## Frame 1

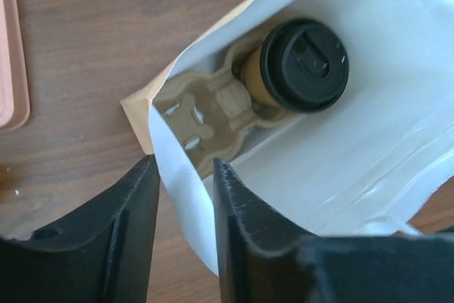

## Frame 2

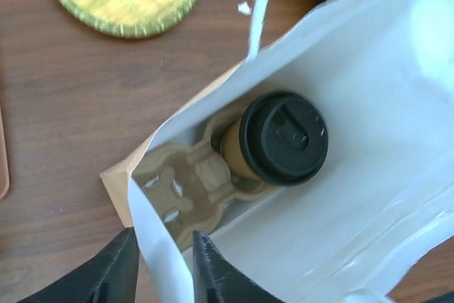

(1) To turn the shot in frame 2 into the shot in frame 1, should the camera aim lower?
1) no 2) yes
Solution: 2)
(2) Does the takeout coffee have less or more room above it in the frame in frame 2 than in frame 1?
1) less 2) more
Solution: 2)
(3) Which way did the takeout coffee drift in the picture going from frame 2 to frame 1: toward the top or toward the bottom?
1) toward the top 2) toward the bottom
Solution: 1)
